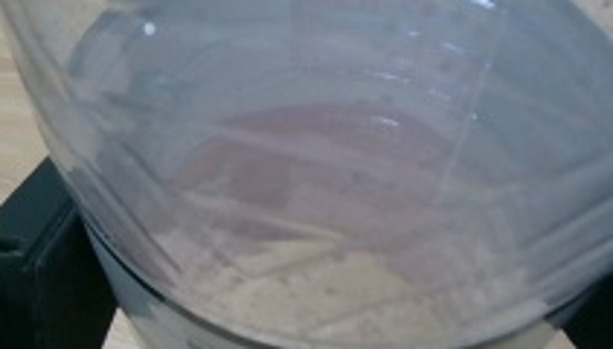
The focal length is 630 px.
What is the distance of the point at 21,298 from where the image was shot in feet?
0.223

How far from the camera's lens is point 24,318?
6.9cm

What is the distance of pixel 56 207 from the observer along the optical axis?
0.257ft

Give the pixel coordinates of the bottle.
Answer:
(358, 146)

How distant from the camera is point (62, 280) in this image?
0.244ft
